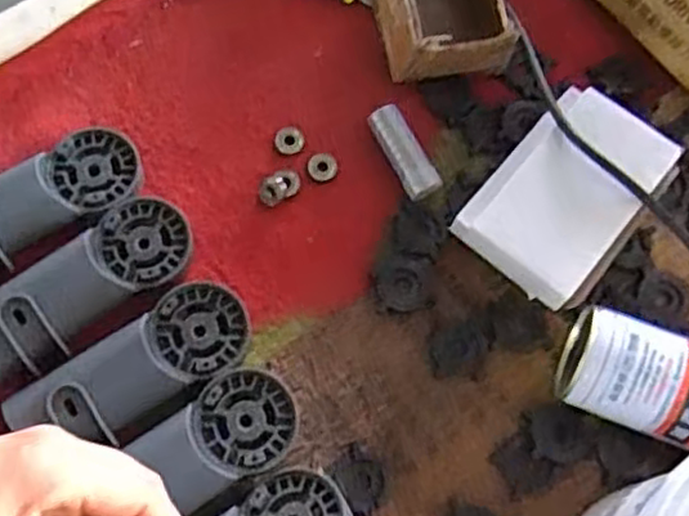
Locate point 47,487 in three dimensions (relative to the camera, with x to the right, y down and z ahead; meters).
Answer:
(-0.104, 0.080, 0.262)

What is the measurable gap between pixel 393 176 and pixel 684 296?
0.712ft

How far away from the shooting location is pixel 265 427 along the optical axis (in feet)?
1.62

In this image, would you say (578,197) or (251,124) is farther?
(251,124)

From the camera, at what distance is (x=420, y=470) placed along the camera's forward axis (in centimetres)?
51.1

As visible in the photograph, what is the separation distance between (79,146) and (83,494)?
340mm

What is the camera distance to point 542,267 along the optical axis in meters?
0.51

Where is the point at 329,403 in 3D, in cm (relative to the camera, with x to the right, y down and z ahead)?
(-1.1, 9.8, 52.5)

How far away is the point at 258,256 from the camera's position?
0.55 metres

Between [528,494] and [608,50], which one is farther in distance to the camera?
[608,50]

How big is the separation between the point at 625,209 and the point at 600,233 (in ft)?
0.07

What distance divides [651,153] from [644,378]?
5.83 inches

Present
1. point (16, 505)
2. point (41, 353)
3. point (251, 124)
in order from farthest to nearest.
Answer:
1. point (251, 124)
2. point (41, 353)
3. point (16, 505)

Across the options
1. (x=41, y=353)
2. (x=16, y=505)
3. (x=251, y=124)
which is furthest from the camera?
(x=251, y=124)

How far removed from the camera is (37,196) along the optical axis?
518 mm

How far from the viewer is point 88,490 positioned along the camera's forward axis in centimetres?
26.8

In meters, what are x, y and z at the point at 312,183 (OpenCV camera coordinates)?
(-0.025, -0.056, 0.577)

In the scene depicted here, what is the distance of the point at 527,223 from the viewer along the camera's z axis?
1.690 feet

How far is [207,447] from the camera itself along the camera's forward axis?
48.4 centimetres

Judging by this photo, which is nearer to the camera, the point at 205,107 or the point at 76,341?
the point at 76,341

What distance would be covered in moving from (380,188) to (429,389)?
14.9 cm

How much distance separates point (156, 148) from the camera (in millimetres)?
579

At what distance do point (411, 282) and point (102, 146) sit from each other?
244mm
